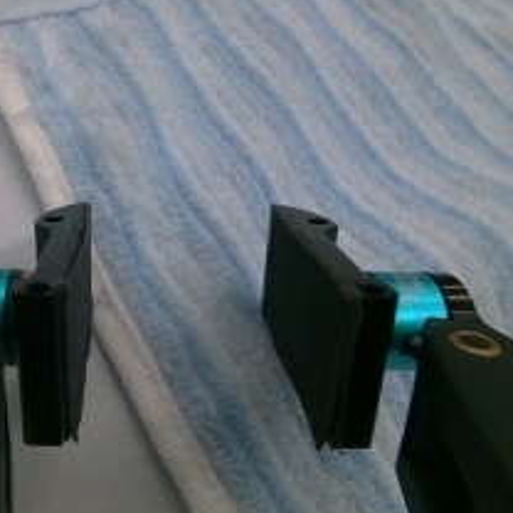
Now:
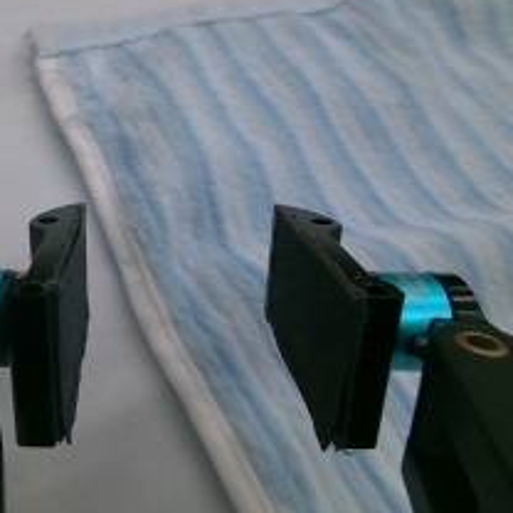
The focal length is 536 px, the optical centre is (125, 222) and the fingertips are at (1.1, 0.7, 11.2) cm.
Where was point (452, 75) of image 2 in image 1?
[461, 27]
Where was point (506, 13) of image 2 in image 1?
out of view
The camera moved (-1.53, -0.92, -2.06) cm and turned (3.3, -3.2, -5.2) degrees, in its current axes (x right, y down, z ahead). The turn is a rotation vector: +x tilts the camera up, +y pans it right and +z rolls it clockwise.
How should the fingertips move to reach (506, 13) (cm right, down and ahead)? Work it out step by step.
Same point in image 1: out of view, so can't triangulate
Depth by eye ~ 25.0 cm
Right of the camera ~ 18.0 cm
Down from the camera ~ -9.9 cm
From the fingertips = (right, down, depth) - fingertips = (18.0, -9.9, 25.0) - (1.1, 0.7, 11.2) = (16.9, -10.6, 13.8) cm
Between the fingers? no
